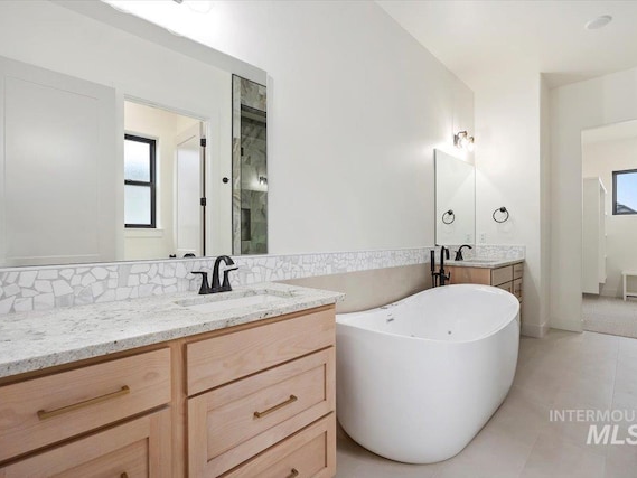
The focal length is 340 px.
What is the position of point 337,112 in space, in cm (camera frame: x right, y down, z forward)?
(13, -83, 223)

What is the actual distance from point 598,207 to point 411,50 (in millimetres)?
4245

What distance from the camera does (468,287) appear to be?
2847mm

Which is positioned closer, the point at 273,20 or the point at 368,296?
the point at 273,20

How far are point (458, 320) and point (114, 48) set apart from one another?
9.34ft

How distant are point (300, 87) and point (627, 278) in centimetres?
643

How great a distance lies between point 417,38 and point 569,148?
230cm

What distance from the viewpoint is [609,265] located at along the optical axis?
5.67 meters

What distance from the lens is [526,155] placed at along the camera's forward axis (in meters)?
3.67

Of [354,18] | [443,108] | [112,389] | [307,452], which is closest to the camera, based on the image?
[112,389]

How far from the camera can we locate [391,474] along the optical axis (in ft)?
5.17

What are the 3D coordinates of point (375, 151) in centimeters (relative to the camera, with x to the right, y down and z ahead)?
(43, -66, 255)

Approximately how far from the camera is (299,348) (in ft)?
4.07

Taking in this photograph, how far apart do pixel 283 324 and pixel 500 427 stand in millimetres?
1594

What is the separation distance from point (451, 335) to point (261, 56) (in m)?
2.46

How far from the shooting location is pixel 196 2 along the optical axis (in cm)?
155

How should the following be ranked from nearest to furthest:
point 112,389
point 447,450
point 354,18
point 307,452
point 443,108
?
1. point 112,389
2. point 307,452
3. point 447,450
4. point 354,18
5. point 443,108

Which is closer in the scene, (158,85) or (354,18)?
(158,85)

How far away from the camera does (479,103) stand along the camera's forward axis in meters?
4.04

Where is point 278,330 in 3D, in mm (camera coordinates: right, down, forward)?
(-136, 312, 1165)

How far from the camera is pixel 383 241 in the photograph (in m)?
2.63

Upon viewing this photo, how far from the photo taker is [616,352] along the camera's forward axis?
3073 mm

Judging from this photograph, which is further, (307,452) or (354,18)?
(354,18)
